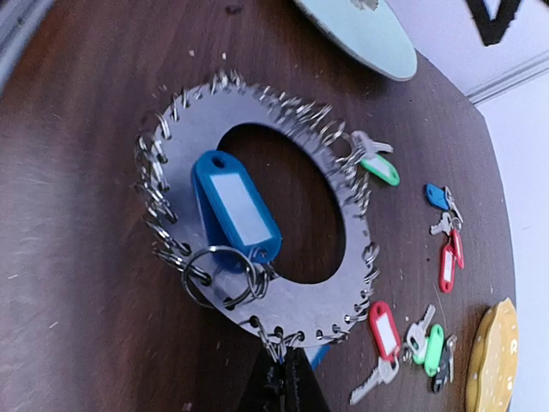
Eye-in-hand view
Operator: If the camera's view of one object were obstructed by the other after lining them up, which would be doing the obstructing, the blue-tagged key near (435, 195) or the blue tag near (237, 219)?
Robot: the blue tag
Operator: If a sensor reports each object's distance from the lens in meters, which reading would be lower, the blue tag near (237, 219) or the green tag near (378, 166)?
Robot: the blue tag
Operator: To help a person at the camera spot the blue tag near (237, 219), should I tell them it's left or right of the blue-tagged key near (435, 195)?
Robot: left
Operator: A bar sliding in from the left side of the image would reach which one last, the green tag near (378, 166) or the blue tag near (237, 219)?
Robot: the green tag
